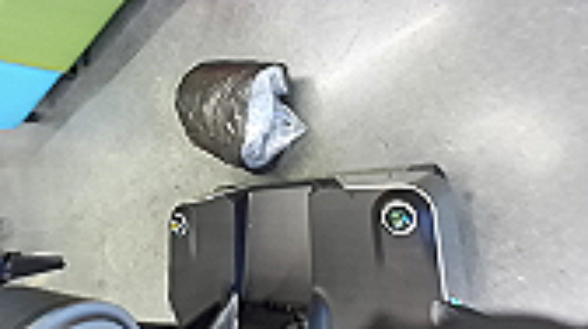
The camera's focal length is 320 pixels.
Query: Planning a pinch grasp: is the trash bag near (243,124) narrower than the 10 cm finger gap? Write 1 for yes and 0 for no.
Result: 0
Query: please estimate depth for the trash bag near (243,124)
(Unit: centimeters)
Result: 81.1 cm
